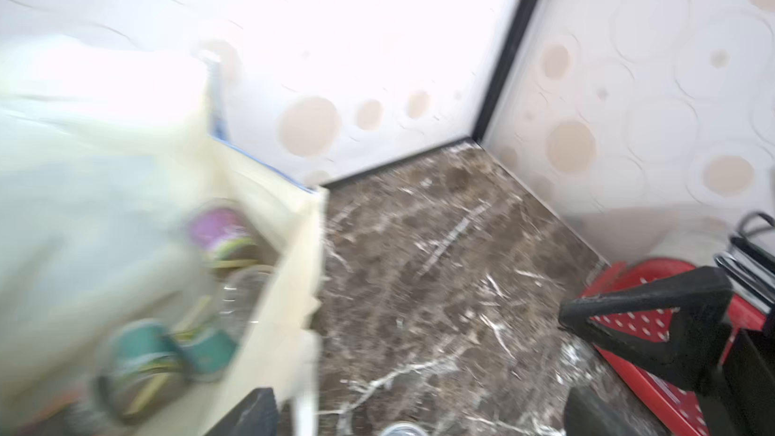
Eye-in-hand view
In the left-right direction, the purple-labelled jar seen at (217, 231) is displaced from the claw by 0.223 m left.
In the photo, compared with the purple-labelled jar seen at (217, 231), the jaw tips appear lower.
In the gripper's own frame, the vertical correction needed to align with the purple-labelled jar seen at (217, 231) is 0.074 m down.
